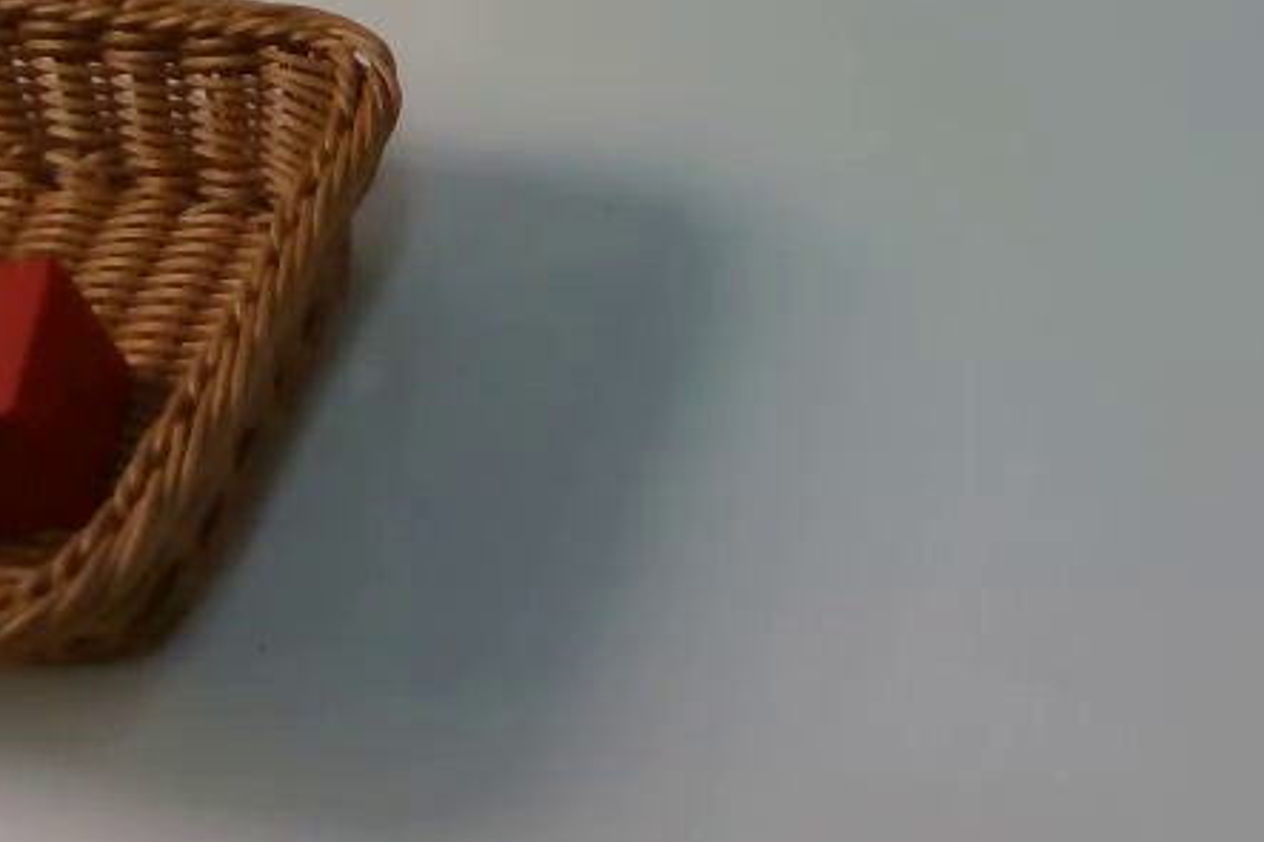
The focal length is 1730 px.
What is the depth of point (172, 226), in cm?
51.1
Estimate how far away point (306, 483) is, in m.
0.467
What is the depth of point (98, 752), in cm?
42.1
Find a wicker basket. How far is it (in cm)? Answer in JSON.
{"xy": [184, 146], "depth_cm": 51.1}
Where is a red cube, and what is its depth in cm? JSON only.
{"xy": [18, 378], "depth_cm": 41.0}
